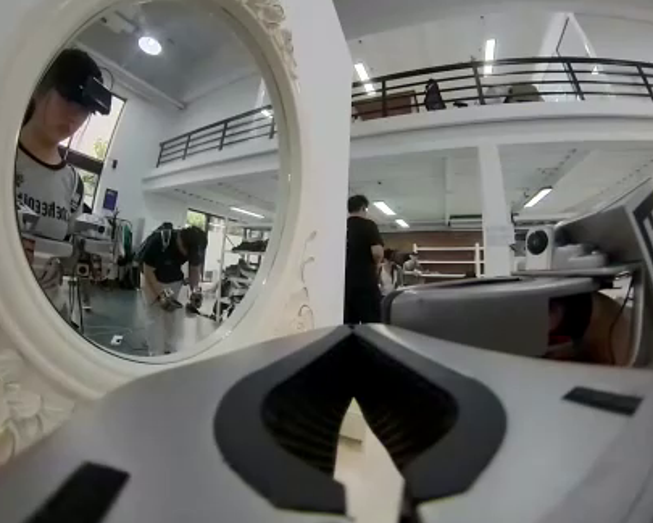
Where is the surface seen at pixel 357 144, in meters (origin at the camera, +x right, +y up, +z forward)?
(0.393, 1.484, 2.835)

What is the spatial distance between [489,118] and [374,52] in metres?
1.76

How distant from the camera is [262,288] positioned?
43.8 centimetres

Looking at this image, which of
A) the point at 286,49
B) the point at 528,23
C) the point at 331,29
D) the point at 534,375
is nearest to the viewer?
the point at 534,375

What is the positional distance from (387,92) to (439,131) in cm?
95.5

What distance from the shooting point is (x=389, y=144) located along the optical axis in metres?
2.70

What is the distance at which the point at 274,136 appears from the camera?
0.47 meters

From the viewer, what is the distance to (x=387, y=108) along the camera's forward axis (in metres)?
2.74

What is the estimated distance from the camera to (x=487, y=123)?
7.564 feet

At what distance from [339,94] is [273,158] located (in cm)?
48.2

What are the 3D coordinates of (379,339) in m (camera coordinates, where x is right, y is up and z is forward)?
(0.022, -0.034, 0.102)

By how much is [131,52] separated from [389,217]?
14.125 feet

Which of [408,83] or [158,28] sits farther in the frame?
[408,83]

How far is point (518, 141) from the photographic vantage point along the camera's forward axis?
2203 mm

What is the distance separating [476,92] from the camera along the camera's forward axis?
2422 mm

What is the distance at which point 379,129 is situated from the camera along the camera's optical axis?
2688 millimetres

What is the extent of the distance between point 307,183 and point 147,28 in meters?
0.41

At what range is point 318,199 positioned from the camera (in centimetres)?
58.5

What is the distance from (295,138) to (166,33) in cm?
31.3

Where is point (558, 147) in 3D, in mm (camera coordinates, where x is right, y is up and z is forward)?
(2984, 1295, 2122)

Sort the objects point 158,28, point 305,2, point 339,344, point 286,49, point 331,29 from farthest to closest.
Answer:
point 331,29 > point 305,2 > point 286,49 > point 158,28 > point 339,344

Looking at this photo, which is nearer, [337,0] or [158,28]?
[158,28]

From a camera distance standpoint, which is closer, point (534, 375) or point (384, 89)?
point (534, 375)
